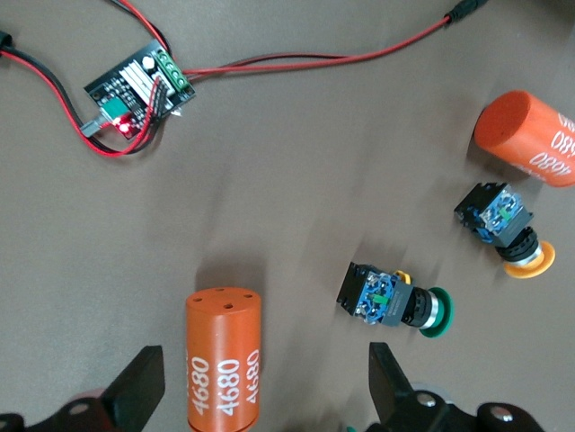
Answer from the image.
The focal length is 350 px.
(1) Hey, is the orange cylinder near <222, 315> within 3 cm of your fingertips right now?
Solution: no
